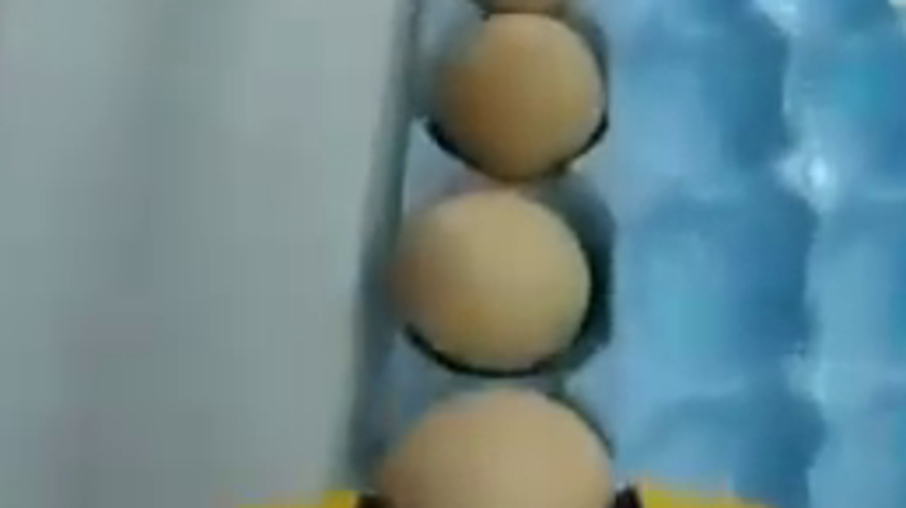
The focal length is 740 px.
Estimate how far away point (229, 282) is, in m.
0.19
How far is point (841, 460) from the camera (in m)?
0.14
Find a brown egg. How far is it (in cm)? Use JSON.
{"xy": [515, 89], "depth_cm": 16.0}
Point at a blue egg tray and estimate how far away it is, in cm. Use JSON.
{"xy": [781, 352], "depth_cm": 15.2}
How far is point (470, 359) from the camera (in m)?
0.14
